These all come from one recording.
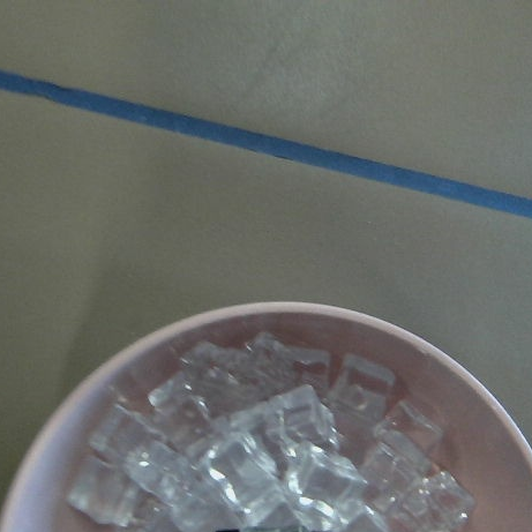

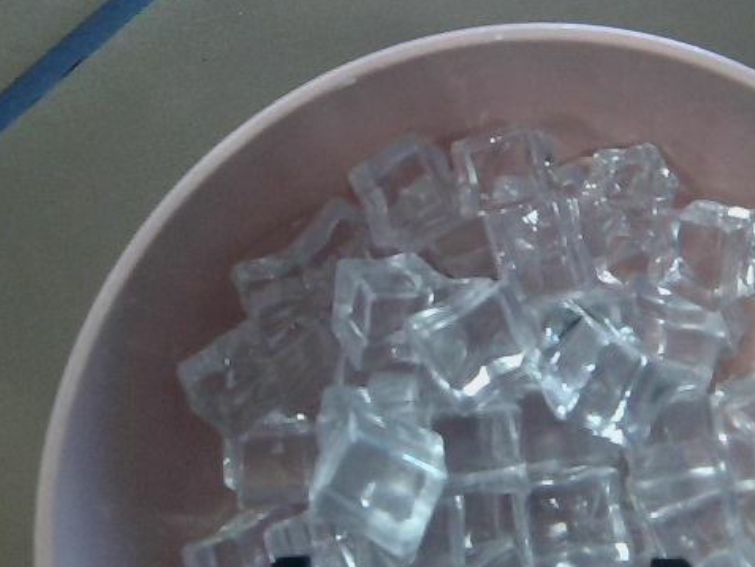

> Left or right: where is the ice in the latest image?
Right.
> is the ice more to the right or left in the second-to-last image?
Left.
